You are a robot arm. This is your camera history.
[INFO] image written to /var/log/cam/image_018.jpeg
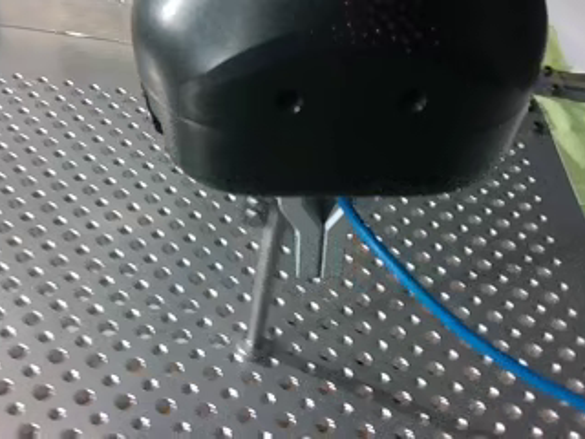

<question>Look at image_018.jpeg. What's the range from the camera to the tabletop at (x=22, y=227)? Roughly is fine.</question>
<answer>334 mm</answer>
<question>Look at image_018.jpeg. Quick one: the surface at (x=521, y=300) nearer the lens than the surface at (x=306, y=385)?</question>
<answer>no</answer>
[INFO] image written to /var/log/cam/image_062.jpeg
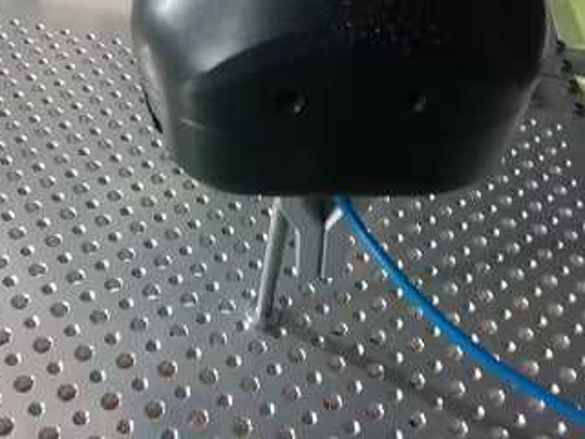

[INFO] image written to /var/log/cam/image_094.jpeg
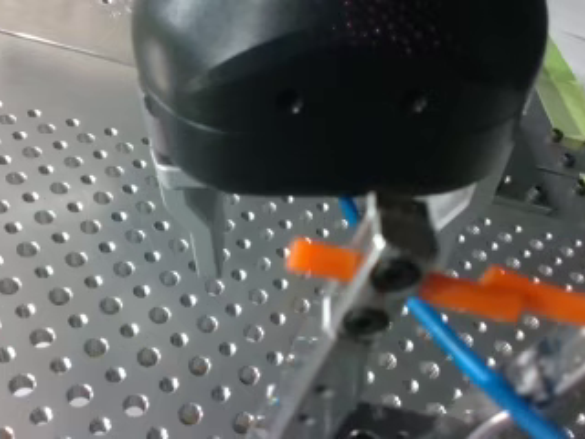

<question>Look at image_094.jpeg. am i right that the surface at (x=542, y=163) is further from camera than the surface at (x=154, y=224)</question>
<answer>yes</answer>
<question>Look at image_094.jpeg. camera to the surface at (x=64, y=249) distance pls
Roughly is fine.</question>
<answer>238 mm</answer>
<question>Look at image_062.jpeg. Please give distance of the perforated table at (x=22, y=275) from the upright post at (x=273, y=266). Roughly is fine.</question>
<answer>135 mm</answer>
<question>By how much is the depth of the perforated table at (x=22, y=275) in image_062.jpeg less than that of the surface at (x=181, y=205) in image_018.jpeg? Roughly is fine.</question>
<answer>84 mm</answer>
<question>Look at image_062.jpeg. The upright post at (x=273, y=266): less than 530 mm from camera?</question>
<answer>yes</answer>
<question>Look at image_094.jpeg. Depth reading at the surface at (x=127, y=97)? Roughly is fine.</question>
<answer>324 mm</answer>
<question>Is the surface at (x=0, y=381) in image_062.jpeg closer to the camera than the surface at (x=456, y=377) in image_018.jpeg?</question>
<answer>yes</answer>
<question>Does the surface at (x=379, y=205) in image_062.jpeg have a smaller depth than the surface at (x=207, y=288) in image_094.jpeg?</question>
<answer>no</answer>
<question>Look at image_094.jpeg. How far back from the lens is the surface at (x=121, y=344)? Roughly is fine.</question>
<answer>214 mm</answer>
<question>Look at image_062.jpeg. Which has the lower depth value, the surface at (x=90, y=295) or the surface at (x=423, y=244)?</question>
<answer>the surface at (x=90, y=295)</answer>
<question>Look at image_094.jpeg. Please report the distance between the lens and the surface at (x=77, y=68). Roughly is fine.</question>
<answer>331 mm</answer>
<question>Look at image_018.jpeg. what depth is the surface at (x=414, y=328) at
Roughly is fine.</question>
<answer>322 mm</answer>
